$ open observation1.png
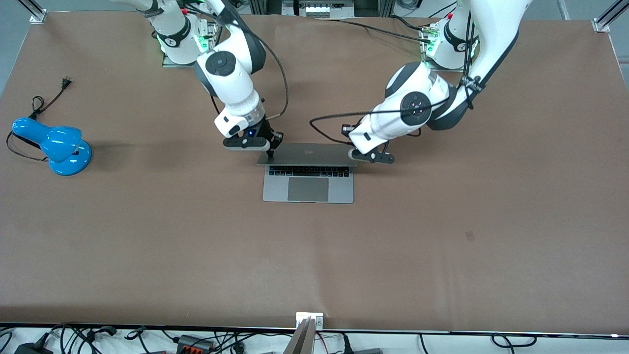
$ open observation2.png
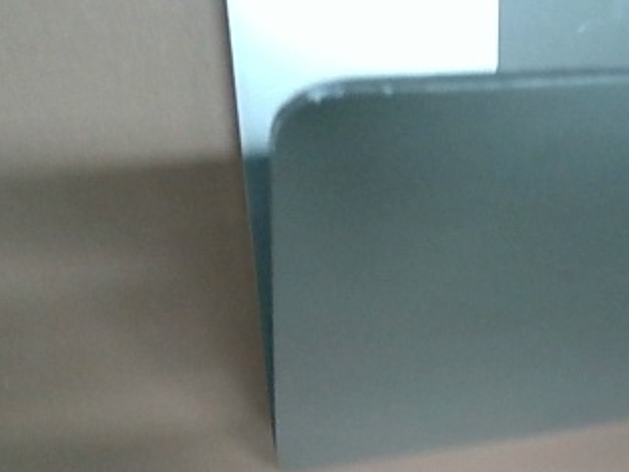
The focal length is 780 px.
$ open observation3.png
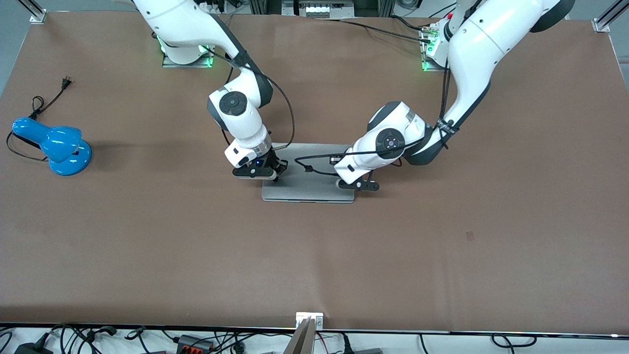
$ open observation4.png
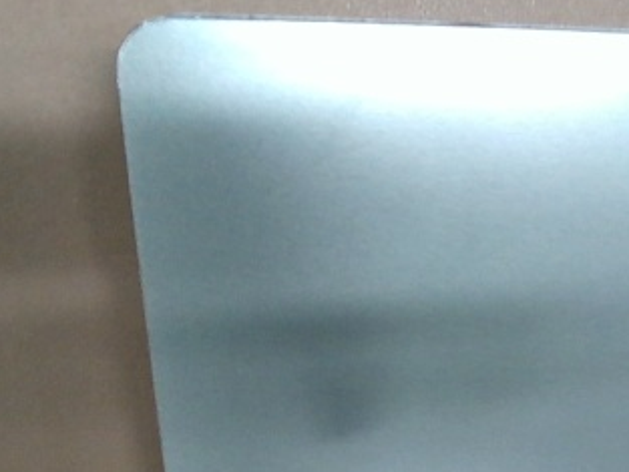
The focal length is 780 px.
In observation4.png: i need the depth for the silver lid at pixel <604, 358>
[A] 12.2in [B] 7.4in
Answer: [B]
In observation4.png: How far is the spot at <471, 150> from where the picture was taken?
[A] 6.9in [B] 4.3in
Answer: [A]
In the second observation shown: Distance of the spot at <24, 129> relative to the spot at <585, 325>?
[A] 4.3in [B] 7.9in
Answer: [B]
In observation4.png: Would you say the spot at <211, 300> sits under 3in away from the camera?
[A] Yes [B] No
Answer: [B]
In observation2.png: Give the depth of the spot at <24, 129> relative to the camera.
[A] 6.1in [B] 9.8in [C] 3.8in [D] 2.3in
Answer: [B]
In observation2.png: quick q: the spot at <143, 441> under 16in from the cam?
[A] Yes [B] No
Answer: [A]
